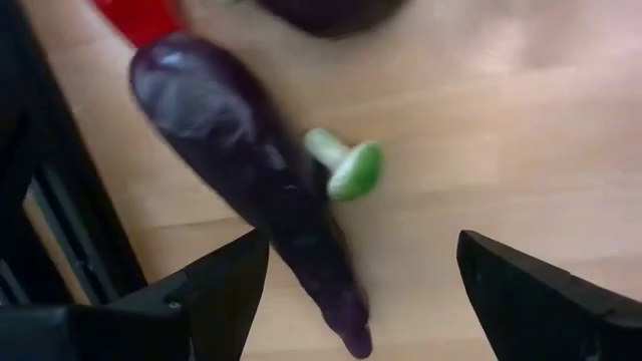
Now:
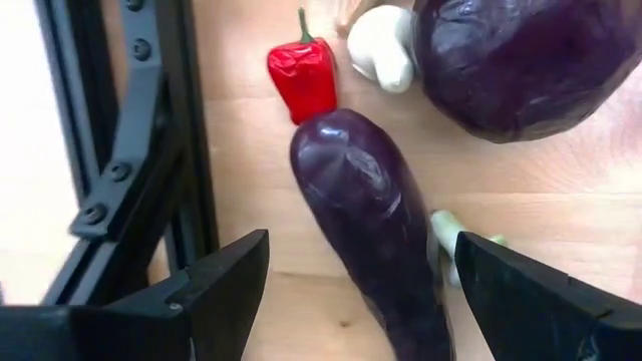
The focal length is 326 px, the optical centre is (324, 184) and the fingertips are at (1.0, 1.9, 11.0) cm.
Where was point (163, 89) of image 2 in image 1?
out of view
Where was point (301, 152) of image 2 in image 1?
[138, 85]
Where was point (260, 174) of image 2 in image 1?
[131, 124]
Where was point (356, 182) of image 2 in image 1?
[198, 107]
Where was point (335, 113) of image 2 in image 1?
[169, 38]
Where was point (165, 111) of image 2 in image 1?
out of view
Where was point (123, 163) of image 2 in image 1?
out of view
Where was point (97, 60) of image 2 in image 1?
out of view
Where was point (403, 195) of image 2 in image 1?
[258, 114]
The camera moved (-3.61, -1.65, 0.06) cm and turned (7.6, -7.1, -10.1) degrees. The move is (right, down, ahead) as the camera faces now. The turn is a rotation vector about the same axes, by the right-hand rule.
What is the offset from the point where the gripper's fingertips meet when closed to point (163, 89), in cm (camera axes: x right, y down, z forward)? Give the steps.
Same point in image 1: out of view, so can't triangulate
Depth ≈ 14.7 cm
Right of the camera = (x − centre x) × depth ÷ focal length = (163 − 324) × 14.7 ÷ 326 = -7.3 cm
Down from the camera = (y − centre y) × depth ÷ focal length = (89 − 184) × 14.7 ÷ 326 = -4.3 cm
From the fingertips = (right, down, depth) − fingertips = (-7.3, -4.3, 14.7) − (1.0, 1.9, 11.0) = (-8.3, -6.2, 3.7) cm
Between the fingers? no
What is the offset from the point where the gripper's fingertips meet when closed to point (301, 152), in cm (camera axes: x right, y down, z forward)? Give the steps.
Same point in image 1: (138, 85)
Lens distortion: small
Corrected for the turn = (138, 85) rotated by (-7.6, 7.1, 10.1) degrees = (208, 110)
Shift in x = 208 − 301 = -93 px
Pixels from centre = 208 − 324 = -116 px
Depth = (focal length × move right − pixels from centre × move ahead) ÷ shift = (326 × (-3.61) − (-116) × 0.06) ÷ (-93) = (-1176.86 − (-6.96)) ÷ (-93) = -1169.9 ÷ (-93) = 12.6 cm
Right of the camera = (x − centre x) × depth ÷ focal length = (301 − 324) × 12.6 ÷ 326 = -0.9 cm
Down from the camera = (y − centre y) × depth ÷ focal length = (152 − 184) × 12.6 ÷ 326 = -1.2 cm
From the fingertips = (right, down, depth) − fingertips = (-0.9, -1.2, 12.6) − (1.0, 1.9, 11.0) = (-1.9, -3.1, 1.6) cm
Between the fingers? no
